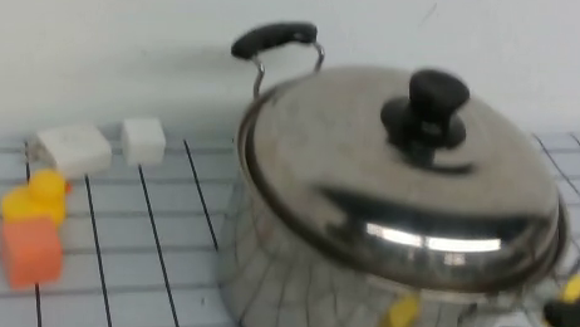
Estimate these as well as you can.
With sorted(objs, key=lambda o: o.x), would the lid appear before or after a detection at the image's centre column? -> After
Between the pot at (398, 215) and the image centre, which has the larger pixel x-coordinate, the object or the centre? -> The object
